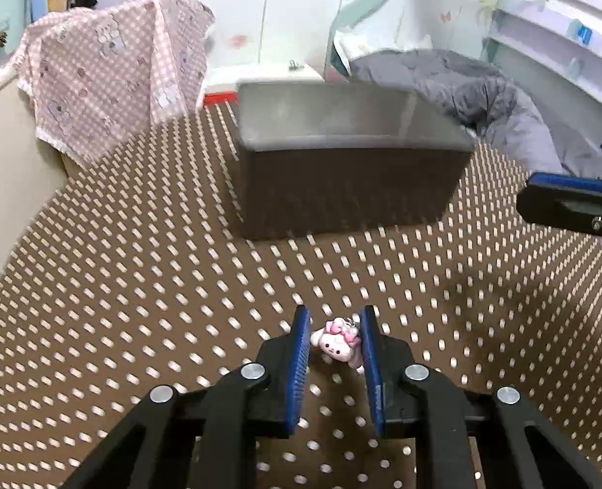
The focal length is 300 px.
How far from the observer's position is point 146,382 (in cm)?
11.9

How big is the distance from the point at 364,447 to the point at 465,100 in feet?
3.96

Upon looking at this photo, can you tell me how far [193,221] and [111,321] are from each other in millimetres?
83

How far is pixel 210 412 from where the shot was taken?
0.07 meters

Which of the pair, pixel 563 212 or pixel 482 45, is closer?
pixel 563 212

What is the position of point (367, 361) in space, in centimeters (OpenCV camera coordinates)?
(2.2, 4.0, 9.5)

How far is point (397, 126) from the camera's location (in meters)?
0.23

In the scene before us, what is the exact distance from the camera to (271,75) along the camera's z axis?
1.26m

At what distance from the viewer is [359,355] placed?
0.12 meters

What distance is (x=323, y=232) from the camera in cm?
18.5

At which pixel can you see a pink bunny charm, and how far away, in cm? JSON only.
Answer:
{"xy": [336, 342], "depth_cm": 12.0}

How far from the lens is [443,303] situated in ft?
0.53

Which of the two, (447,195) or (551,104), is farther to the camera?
(551,104)

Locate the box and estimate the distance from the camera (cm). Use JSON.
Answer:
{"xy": [348, 183], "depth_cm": 15.8}

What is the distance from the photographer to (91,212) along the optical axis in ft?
0.61

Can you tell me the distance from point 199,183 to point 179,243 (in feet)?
0.19

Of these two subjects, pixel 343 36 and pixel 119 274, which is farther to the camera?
pixel 343 36

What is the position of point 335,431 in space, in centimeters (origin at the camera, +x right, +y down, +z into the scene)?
(1.3, 8.1, 11.2)

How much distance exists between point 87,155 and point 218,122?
813 mm
